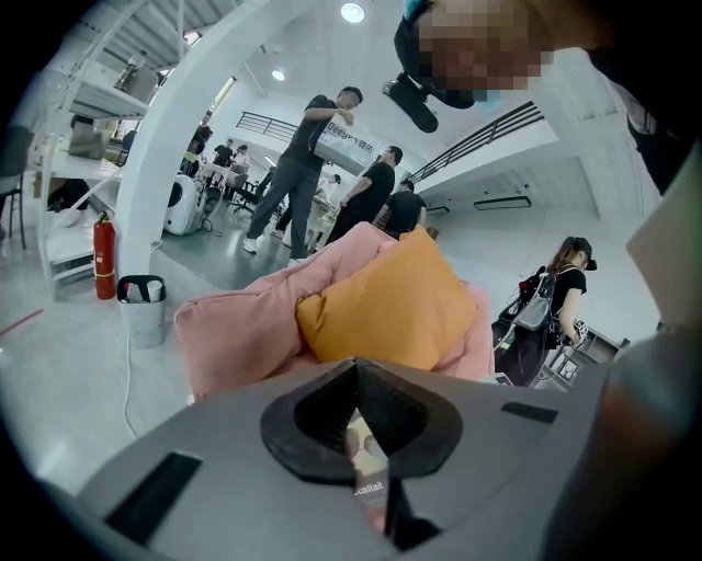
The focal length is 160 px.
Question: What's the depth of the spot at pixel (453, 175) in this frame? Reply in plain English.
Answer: Looks like 93.3 inches.

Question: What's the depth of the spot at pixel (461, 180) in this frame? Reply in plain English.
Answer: Looks like 91.4 inches.

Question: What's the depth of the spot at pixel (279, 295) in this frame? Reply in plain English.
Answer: Looks like 13.1 inches.

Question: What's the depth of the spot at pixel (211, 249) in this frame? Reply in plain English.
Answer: Looks like 38.8 inches.

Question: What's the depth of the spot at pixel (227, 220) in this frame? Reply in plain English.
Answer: Looks like 73.9 inches.

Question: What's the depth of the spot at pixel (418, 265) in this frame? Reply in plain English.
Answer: Looks like 16.9 inches.

